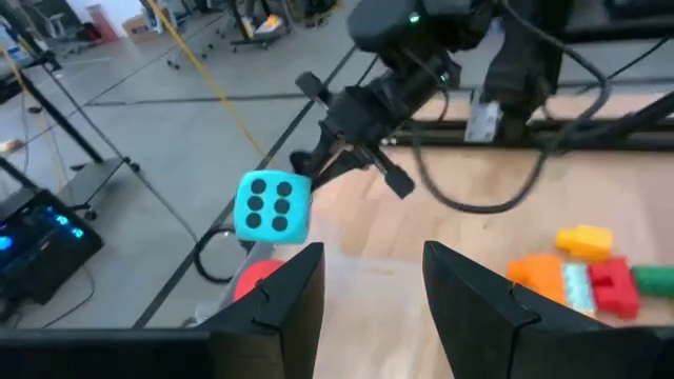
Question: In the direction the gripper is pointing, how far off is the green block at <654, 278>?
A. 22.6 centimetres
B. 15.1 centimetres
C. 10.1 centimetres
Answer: A

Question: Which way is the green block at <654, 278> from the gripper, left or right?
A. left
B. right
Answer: B

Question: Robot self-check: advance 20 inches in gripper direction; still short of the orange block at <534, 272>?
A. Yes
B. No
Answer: B

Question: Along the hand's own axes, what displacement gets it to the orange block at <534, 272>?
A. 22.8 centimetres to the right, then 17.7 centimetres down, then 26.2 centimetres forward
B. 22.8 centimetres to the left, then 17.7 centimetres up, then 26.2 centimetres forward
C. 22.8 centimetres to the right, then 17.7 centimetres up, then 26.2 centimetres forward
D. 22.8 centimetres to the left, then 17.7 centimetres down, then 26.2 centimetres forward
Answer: A

